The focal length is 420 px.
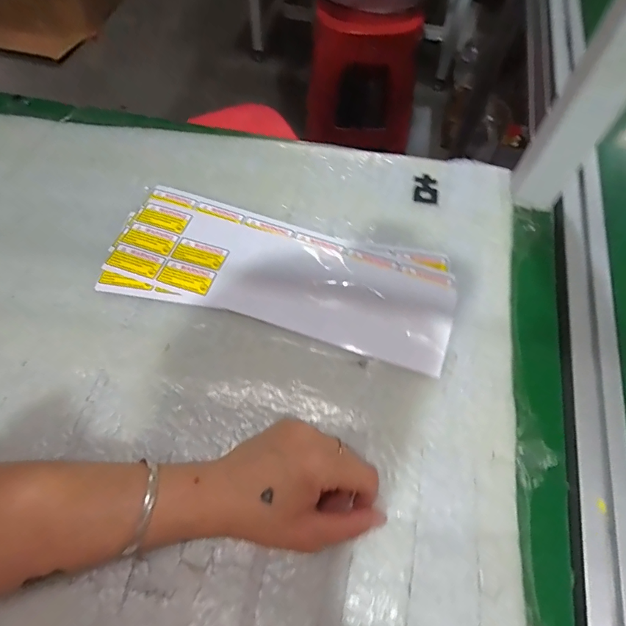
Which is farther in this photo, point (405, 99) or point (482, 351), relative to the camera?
point (405, 99)

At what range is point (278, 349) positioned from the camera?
353mm

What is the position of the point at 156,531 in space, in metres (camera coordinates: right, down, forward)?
(-0.096, 0.134, 0.260)

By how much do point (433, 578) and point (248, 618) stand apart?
4.83 inches

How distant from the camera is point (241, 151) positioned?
1.567 feet

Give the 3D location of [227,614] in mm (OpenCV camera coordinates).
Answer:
(-55, 194, 273)

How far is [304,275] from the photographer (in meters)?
0.379

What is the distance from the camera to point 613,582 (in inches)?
11.44

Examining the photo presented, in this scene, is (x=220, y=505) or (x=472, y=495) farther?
(x=472, y=495)

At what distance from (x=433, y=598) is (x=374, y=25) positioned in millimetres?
1337

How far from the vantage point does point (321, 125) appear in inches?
53.21

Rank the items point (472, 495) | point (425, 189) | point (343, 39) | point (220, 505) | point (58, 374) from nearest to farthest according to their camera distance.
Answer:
point (220, 505) < point (472, 495) < point (58, 374) < point (425, 189) < point (343, 39)

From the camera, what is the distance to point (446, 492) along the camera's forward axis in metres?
0.305

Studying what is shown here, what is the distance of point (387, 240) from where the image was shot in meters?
0.411

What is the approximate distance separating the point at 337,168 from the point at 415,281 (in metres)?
0.159

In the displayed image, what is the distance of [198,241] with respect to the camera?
40.7 cm

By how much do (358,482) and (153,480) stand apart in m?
0.131

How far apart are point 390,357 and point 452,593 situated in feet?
0.550

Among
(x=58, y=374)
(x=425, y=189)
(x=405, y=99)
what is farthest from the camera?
(x=405, y=99)

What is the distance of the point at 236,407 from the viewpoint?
335mm

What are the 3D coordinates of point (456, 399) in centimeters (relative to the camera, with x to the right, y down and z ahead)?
(11.4, 6.9, 33.8)

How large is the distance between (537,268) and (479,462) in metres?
0.202

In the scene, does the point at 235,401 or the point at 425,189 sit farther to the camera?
the point at 425,189
